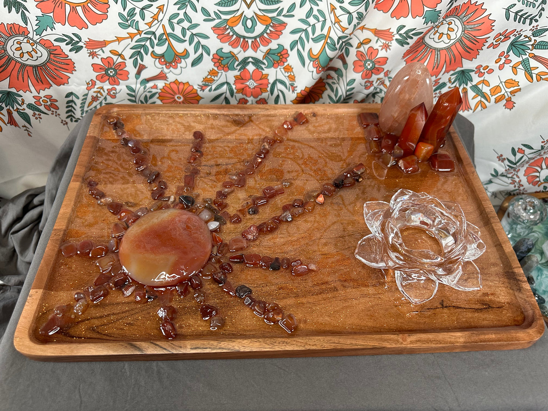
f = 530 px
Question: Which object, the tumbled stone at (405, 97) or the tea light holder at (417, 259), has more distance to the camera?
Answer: tumbled stone

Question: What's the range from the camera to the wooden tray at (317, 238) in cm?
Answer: 47.6

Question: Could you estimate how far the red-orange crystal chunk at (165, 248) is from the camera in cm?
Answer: 44.1

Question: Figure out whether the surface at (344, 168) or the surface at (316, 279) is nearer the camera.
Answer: surface at (316, 279)

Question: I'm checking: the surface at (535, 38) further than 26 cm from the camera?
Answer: Yes

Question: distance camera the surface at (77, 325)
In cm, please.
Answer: 41.6

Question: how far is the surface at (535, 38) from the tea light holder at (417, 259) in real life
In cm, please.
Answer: 30.8

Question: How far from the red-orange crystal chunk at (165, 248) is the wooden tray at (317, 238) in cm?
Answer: 13.4

